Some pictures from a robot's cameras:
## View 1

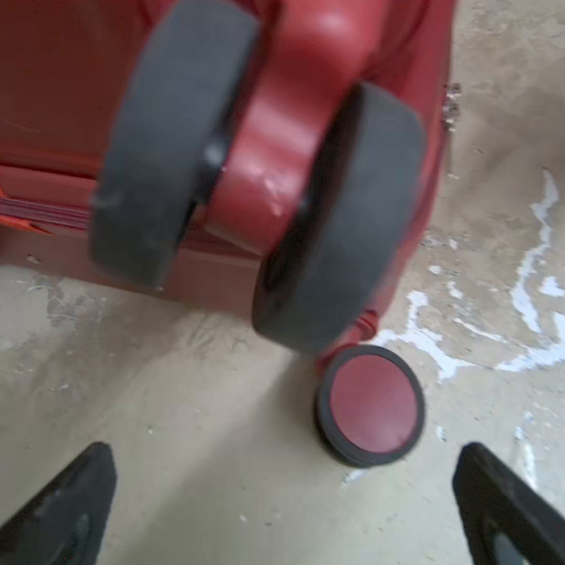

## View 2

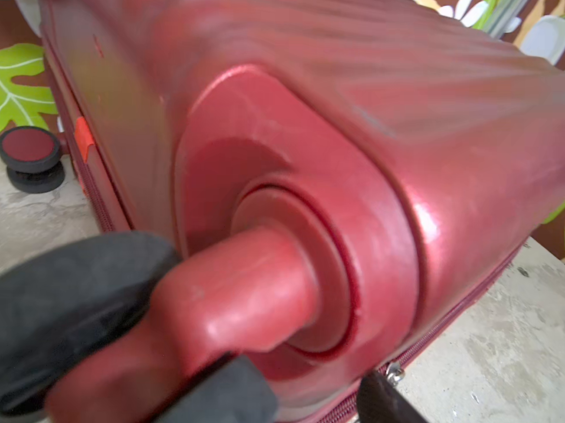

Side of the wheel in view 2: left.
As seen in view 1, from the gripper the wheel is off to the right.
